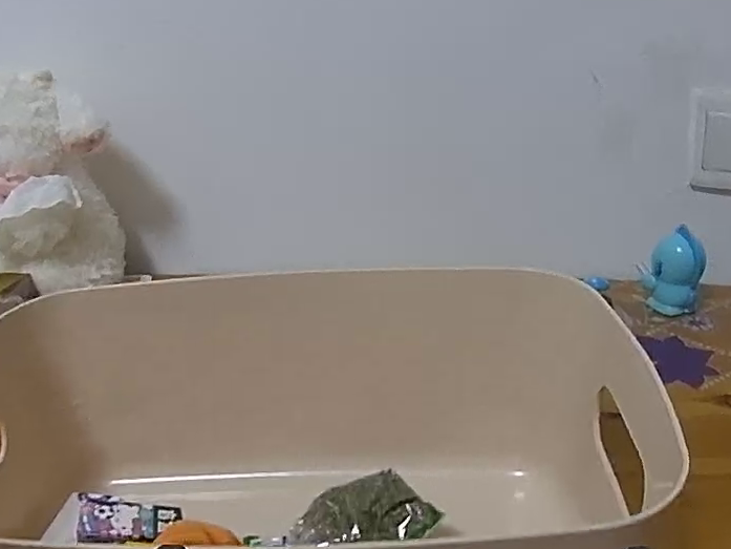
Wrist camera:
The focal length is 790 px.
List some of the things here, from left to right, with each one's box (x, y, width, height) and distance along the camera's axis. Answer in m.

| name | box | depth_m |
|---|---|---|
| orange round object | [156, 520, 86, 27] | 0.320 |
| green plastic packet | [286, 468, 157, 77] | 0.356 |
| blue toy figurine | [640, 225, 67, 91] | 0.589 |

